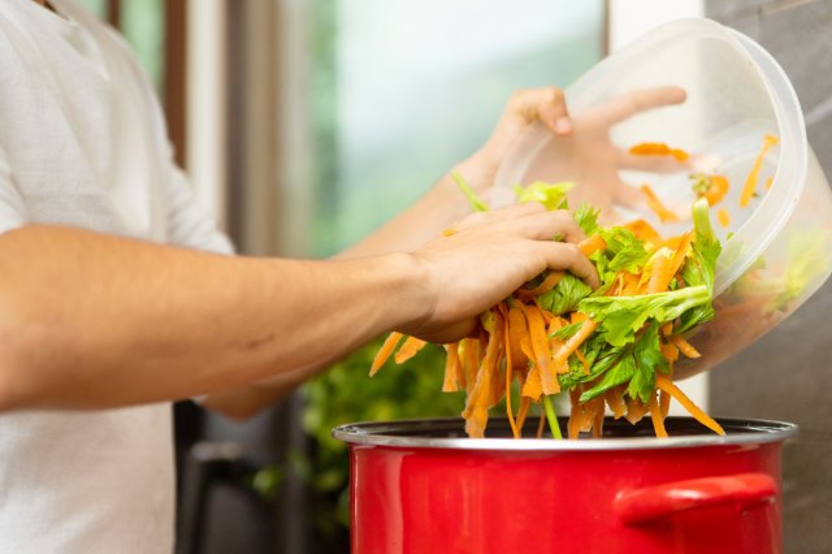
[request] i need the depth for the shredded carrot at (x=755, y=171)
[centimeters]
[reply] 94.6
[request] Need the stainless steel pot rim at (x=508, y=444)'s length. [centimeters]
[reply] 24.8
